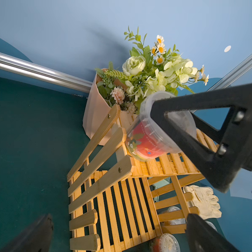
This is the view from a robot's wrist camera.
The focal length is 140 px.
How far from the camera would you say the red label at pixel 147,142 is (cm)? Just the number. 16.1
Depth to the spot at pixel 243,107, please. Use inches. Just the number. 3.7
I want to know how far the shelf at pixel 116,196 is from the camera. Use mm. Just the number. 415
